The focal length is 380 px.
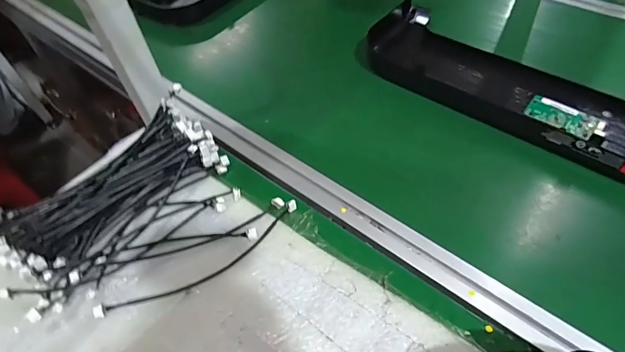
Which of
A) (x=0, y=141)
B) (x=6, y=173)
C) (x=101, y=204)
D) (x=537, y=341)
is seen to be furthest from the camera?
(x=0, y=141)

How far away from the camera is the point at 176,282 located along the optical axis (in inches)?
16.37

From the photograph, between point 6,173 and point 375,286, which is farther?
point 6,173

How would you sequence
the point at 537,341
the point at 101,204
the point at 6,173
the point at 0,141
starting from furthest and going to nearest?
1. the point at 0,141
2. the point at 6,173
3. the point at 101,204
4. the point at 537,341

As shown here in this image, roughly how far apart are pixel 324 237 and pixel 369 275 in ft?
0.237

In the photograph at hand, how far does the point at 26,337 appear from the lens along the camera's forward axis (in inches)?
15.33

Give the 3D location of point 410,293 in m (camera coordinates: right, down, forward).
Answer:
(0.103, 0.124, 0.399)

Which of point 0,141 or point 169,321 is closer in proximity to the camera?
point 169,321

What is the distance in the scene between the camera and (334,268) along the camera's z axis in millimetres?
415

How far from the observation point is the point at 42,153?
5.262 ft

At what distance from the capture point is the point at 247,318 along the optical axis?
1.278ft

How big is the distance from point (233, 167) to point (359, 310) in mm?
253

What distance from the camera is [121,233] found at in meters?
0.457

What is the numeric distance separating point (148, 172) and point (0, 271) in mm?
189

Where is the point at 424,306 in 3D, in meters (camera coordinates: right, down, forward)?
(0.115, 0.134, 0.389)

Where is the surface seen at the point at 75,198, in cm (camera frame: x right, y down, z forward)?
(-28.2, 2.7, 45.2)

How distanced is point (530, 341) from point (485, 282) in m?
0.065

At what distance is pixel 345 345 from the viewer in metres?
0.366

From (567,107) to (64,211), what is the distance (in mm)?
675

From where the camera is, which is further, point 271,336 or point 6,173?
point 6,173

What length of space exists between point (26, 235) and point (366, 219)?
38.6 centimetres

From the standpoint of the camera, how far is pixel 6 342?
0.388 m

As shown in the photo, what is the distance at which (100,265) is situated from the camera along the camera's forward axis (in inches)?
16.80
